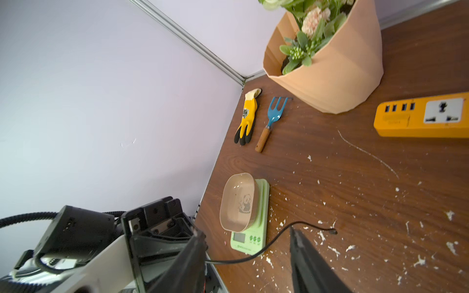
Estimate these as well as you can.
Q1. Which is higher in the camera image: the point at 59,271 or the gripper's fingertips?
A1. The gripper's fingertips are higher in the camera image.

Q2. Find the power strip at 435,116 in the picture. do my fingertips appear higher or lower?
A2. In the picture, the fingertips appear lower than the power strip at 435,116.

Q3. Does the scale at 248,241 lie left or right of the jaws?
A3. I'm going with right.

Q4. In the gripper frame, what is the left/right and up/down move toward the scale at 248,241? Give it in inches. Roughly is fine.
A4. Shift 1 in right and 12 in down.

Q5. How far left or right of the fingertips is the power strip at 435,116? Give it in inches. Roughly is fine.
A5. About 11 in right.

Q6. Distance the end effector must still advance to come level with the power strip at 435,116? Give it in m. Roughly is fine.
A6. Still 0.17 m.

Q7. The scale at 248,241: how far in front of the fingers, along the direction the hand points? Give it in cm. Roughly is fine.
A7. That'd be 22 cm.

